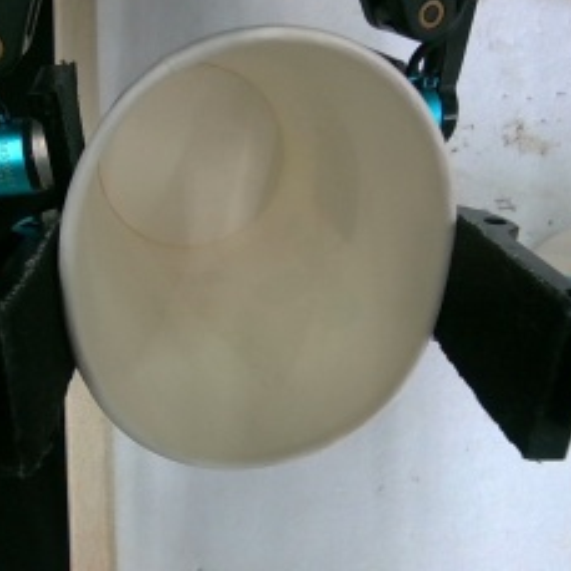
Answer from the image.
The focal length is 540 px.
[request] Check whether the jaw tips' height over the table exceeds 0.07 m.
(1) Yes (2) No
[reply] (1) Yes
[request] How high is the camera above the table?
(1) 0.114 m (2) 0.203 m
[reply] (2) 0.203 m
